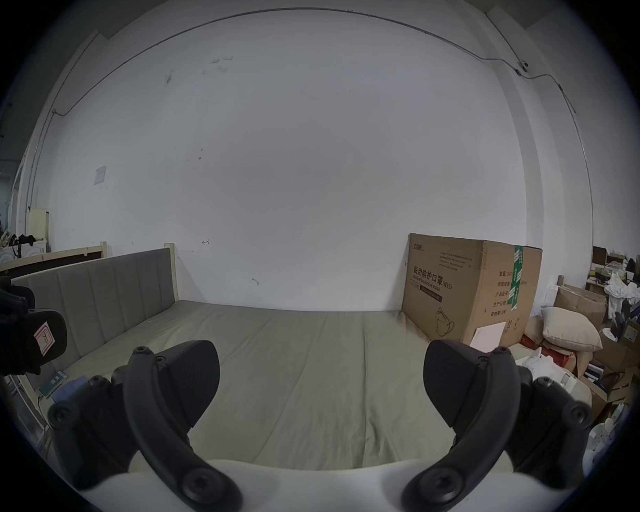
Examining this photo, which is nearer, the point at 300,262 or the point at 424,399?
the point at 424,399

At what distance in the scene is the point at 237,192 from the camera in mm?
1064

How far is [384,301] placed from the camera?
119.9 cm

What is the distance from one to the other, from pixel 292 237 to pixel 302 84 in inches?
40.45

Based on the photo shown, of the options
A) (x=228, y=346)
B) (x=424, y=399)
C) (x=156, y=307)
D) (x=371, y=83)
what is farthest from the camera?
(x=371, y=83)

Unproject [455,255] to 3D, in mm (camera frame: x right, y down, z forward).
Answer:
(574, -2, 706)

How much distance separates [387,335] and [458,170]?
3.952 feet

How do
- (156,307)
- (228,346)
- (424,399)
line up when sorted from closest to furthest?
(424,399)
(228,346)
(156,307)

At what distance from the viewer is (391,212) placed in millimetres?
1125

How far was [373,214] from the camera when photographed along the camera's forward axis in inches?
44.20

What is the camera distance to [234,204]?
3.520 feet

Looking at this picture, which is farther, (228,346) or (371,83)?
(371,83)

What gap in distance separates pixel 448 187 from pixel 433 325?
913mm

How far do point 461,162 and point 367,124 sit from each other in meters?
0.737

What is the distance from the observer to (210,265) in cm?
111.3

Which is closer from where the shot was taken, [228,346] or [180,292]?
[228,346]

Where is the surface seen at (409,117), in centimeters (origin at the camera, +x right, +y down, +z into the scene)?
(60.3, -92.7, 102.0)

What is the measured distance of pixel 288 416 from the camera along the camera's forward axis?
1.322 ft

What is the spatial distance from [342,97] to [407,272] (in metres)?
1.208

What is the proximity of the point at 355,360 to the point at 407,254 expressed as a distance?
76.1 cm

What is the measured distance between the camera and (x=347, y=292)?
1.177 meters

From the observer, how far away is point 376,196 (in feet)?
3.633

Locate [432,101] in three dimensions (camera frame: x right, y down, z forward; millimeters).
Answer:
(831, -1134, 987)
